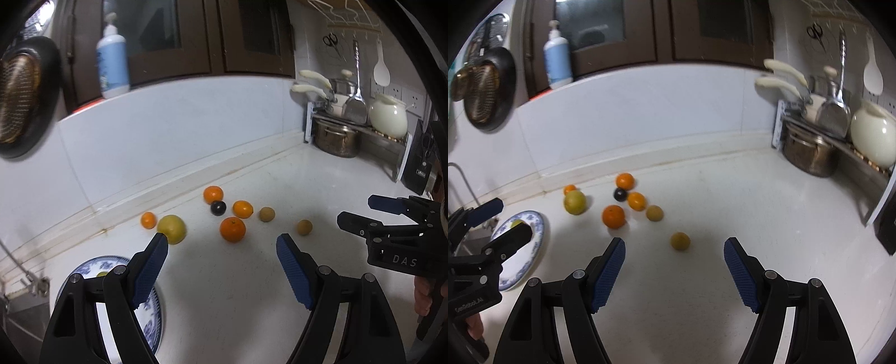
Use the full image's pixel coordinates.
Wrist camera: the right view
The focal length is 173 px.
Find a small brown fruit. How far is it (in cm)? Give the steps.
Position in the image: (680, 240)
Edge pixels: (669, 241), (690, 241)
Span in the image = 690 - 669 = 21 px
Real span ≈ 3.0 cm
Distance = focal length · real span / span in the image = 173 · 3.0 / 21 = 24.7 cm
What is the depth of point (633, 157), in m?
0.408
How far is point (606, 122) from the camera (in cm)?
35.0
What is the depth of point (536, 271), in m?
0.202
